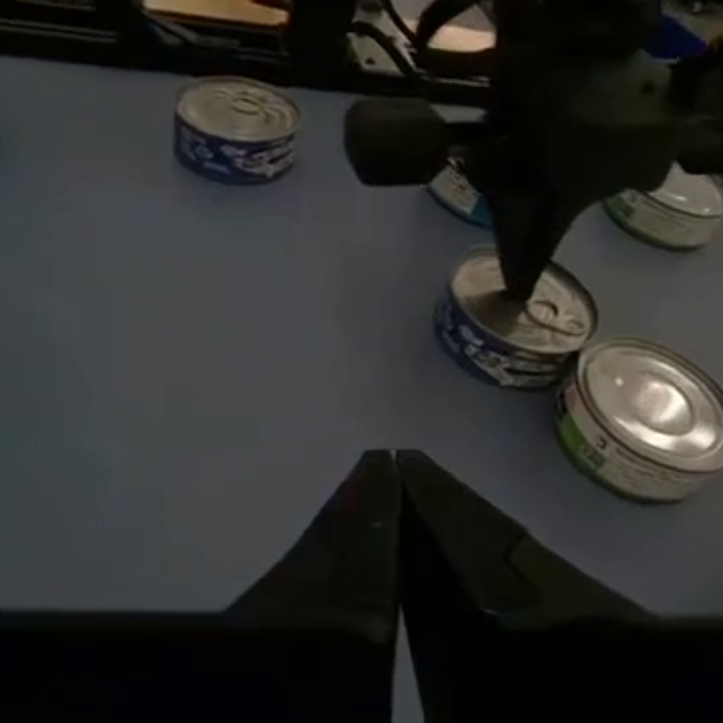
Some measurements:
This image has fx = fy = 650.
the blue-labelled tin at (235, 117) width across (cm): 7.7
